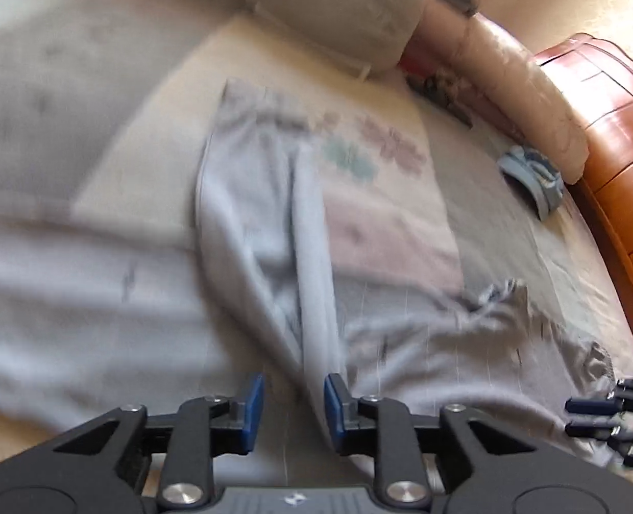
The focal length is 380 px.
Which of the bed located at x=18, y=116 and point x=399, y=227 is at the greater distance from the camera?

point x=399, y=227

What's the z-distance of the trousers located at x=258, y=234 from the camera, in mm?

269

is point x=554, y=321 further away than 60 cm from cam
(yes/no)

No

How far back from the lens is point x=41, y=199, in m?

0.19

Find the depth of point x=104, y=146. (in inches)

10

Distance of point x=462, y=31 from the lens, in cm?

72

